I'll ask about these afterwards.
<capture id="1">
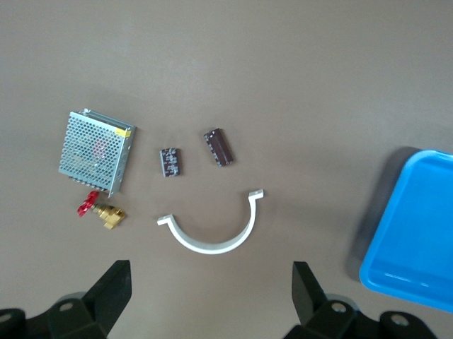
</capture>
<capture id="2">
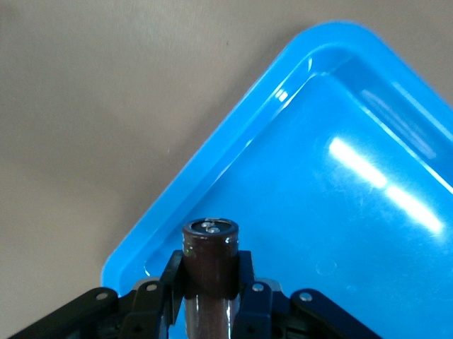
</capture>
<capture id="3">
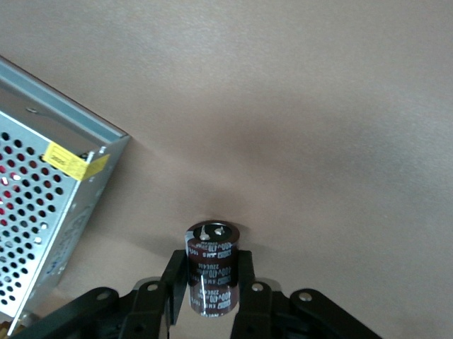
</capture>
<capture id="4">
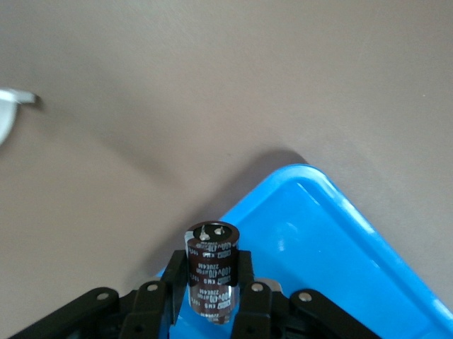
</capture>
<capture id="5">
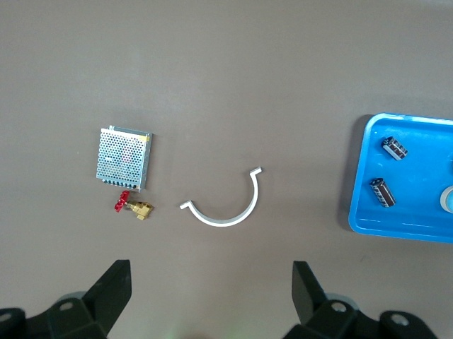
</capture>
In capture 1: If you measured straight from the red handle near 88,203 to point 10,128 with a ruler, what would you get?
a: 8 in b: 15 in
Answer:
a
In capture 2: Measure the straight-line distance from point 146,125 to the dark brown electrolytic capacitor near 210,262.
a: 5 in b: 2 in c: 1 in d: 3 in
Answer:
a
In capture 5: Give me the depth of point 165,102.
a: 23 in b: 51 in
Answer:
a
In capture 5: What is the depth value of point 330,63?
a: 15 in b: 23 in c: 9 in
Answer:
b
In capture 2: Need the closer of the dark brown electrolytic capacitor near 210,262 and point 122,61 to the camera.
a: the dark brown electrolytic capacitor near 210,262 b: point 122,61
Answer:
a
